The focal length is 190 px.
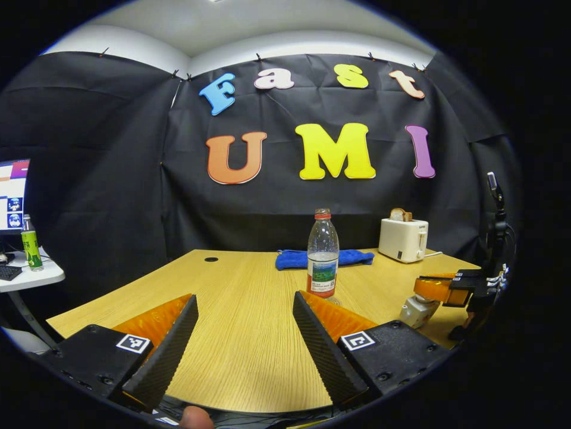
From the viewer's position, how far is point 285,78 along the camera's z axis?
816 mm

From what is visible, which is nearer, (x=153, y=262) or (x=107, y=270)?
(x=107, y=270)

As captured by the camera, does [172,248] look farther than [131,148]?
Yes

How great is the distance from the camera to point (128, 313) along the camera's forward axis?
22.0 cm

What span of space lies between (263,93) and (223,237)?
0.871 m

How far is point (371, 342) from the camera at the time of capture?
66mm

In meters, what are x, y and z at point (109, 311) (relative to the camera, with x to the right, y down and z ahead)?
(-0.327, 0.220, 0.198)

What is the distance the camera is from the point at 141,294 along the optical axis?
1.000 feet

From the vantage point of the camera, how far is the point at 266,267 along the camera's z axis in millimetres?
580

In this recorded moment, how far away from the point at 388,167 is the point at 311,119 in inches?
16.79

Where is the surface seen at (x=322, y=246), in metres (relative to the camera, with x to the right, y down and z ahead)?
(0.066, 0.062, 0.327)

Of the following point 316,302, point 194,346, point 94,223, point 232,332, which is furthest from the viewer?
point 94,223

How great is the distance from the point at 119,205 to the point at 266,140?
28.28 inches

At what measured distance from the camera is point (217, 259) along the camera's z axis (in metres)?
0.639

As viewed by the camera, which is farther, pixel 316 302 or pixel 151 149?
pixel 151 149

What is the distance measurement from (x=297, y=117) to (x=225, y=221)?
2.114ft

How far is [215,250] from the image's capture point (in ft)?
2.534

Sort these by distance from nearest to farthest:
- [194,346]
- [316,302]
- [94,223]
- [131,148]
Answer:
[316,302]
[194,346]
[94,223]
[131,148]

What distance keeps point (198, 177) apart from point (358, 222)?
74.8 cm

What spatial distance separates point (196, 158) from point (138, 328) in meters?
0.904

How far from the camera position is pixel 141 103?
595mm

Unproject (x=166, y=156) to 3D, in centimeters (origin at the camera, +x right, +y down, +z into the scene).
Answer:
(-58.6, -34.7, 78.7)

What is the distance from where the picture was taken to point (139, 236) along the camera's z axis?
638mm
